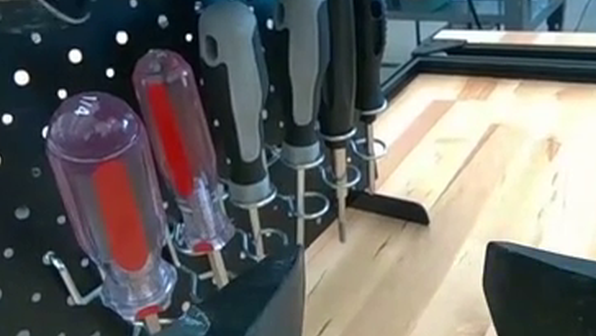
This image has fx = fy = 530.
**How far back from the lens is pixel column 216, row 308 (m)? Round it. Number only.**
0.08

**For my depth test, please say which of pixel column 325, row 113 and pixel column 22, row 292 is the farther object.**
pixel column 325, row 113

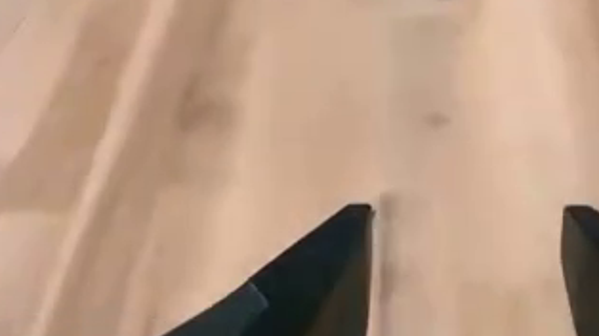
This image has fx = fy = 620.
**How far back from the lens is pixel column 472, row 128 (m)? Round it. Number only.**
0.40

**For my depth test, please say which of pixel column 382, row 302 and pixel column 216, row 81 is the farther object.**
pixel column 216, row 81

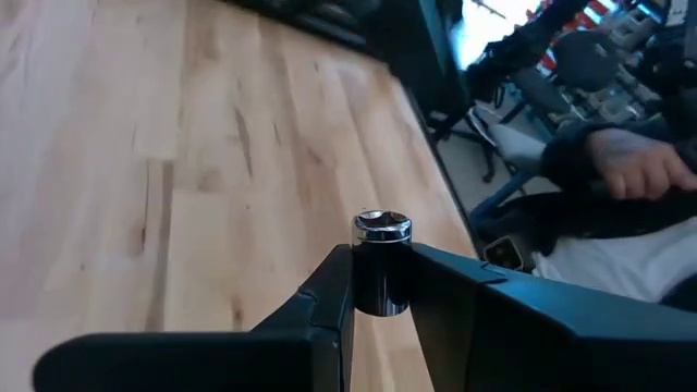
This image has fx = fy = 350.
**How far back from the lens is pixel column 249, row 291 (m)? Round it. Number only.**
0.28

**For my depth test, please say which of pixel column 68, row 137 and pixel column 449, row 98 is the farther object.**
pixel column 68, row 137

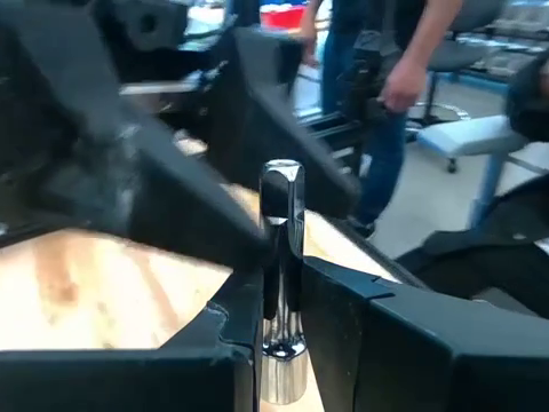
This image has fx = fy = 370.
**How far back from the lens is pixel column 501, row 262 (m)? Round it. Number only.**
0.61

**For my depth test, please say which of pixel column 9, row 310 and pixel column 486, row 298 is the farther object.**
pixel column 9, row 310

